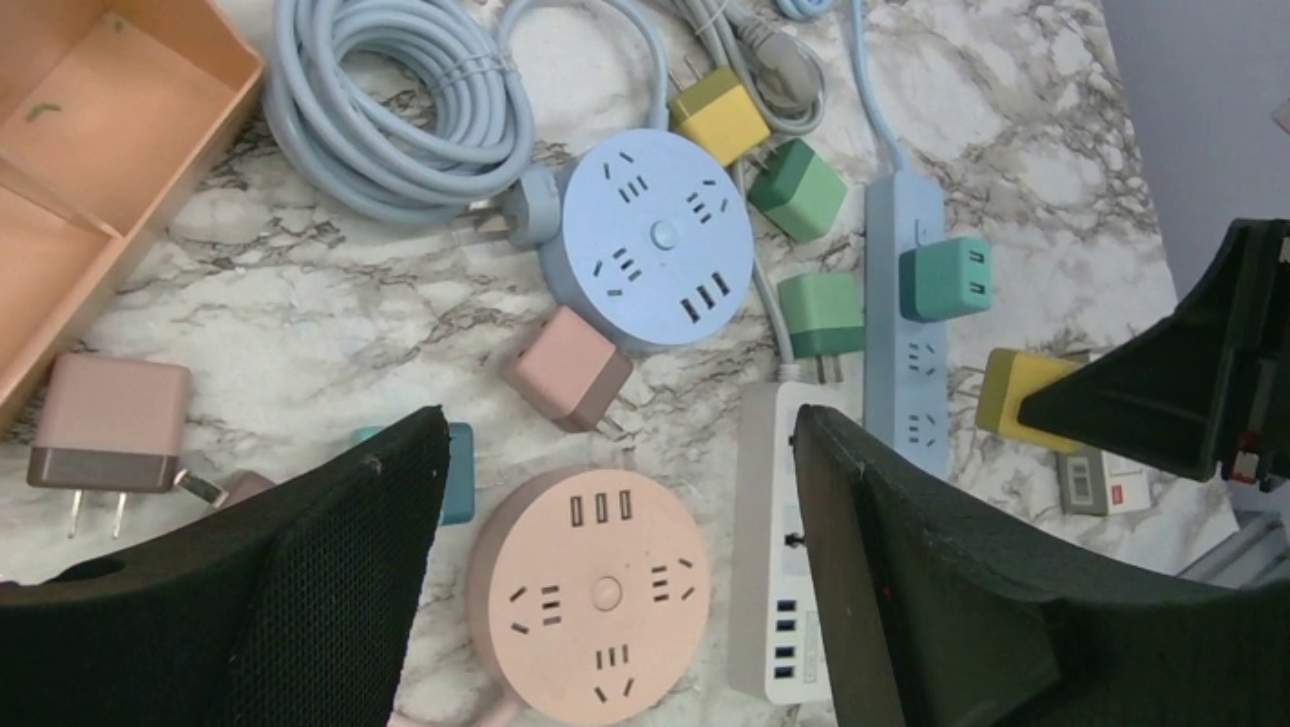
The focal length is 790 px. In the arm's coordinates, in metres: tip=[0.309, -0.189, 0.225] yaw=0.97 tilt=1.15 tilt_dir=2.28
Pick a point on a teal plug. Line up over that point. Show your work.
Teal plug: pixel (943, 269)
Going straight down, the gripper lands at: (383, 459)
Offset right in the picture ≈ 0.281 m
Offset up in the picture ≈ 0.107 m
Picture right, in the arm's axes = (cos(yaw), sin(yaw)) = (cos(0.97), sin(0.97)) = (0.565, 0.825)
Picture up, in the arm's axes = (-sin(yaw), cos(yaw)) = (-0.825, 0.565)
Move = offset right × picture right + offset up × picture up = 0.281 × (0.565, 0.825) + 0.107 × (-0.825, 0.565) = (0.070, 0.292) m
Target = tip + move = (0.309, -0.189) + (0.070, 0.292) = (0.379, 0.103) m
Distance to move = √(0.070² + 0.292²) = 0.300 m
Lined up to begin with (within 0.02 m)? 0.300 ≥ 0.02, so no
